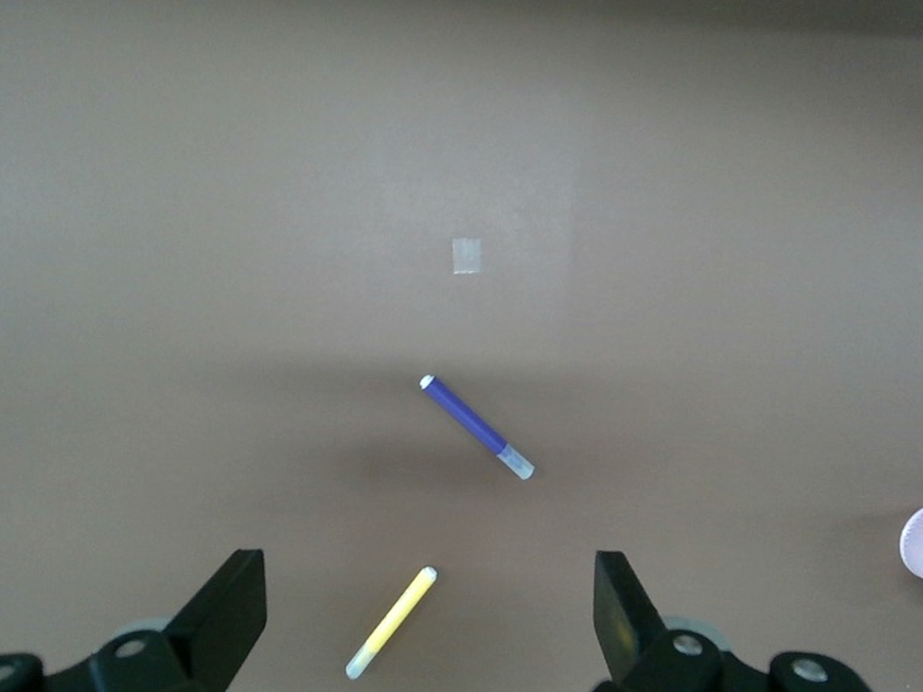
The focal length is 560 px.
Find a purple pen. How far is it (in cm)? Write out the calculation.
Pixel: (476, 426)
Edge pixels: (423, 378), (529, 475)
Span in pixels = sqrt((529 - 423)**2 + (475 - 378)**2) = 144 px
True span ~ 13.5 cm
Distance = focal length * true span / span in pixels = 560 * 13.5 / 144 = 52.5 cm
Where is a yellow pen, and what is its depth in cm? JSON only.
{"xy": [391, 623], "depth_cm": 52.7}
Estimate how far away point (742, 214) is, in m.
0.50
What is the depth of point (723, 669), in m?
0.10
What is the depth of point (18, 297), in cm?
48.7
